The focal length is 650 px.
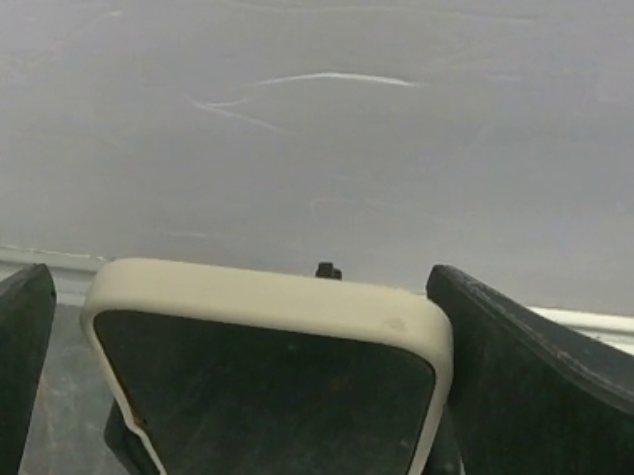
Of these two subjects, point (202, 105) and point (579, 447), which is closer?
point (579, 447)

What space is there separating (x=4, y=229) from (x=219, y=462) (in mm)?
304

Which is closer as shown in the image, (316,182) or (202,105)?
(202,105)

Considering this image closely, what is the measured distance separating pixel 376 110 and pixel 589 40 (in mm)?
87

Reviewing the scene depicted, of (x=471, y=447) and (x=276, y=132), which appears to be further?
(x=276, y=132)

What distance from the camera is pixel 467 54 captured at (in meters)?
0.250

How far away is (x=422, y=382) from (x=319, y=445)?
4.4 centimetres

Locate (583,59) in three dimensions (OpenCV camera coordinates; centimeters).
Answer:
(9.8, -6.6, 24.8)

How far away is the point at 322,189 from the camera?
1.128 feet

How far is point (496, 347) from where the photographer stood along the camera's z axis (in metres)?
0.112

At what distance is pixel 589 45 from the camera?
0.242 m

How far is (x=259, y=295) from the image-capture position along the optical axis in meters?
0.128

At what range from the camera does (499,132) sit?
0.290 meters

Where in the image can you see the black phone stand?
[120,445]

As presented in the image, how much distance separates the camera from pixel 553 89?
26.3cm

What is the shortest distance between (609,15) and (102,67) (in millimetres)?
201

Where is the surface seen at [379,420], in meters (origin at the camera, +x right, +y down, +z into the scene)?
(0.013, 0.040, 0.149)

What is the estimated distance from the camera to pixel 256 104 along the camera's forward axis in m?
0.290
